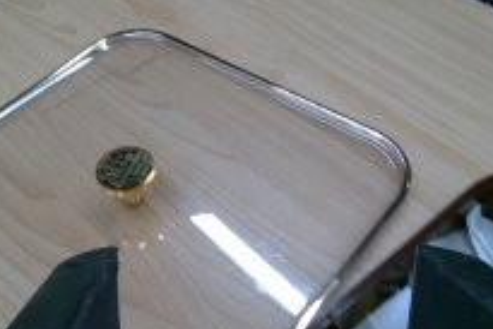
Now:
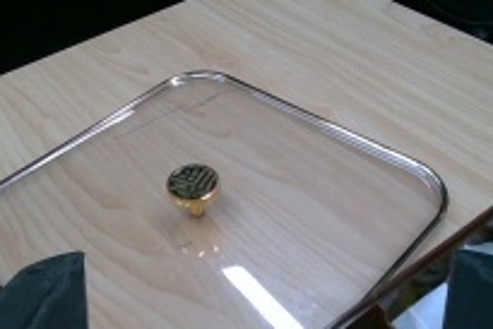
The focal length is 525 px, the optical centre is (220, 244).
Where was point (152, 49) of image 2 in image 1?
[81, 3]
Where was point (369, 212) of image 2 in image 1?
[325, 192]
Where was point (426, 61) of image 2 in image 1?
[386, 11]
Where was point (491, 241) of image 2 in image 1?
[459, 230]
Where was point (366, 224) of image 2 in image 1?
[322, 206]
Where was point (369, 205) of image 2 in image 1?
[325, 183]
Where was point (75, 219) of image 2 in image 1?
out of view
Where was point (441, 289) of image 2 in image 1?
[403, 294]
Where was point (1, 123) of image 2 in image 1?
out of view
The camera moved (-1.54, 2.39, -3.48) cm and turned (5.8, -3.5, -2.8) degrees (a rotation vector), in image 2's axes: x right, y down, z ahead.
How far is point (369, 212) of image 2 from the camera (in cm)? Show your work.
Same point in image 1: (325, 192)
Lens distortion: small
With the camera's turn undone = (325, 192) rotated by (-5.8, 3.5, 2.8) degrees = (359, 251)
Disparity in y = 251 − 212 = 39 px
Pixels from centre = 251 − 244 = 7 px
Depth = (focal length × move down − pixels from centre × move ahead) ÷ disparity = (525 × 2.39 − 7 × (-3.48)) ÷ 39 = (1254.75 − (-24.36)) ÷ 39 = 1279.11 ÷ 39 = 32.8 cm
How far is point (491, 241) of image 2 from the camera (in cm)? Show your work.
Same point in image 1: (459, 230)
Lens distortion: small
With the camera's turn undone = (459, 230) rotated by (-5.8, 3.5, 2.8) degrees = (499, 297)
Disparity in y = 297 − 241 = 56 px
Pixels from centre = 297 − 244 = 53 px
Depth = (focal length × move down − pixels from centre × move ahead) ÷ disparity = (525 × 2.39 − 53 × (-3.48)) ÷ 56 = (1254.75 − (-184.44)) ÷ 56 = 1439.19 ÷ 56 = 25.7 cm
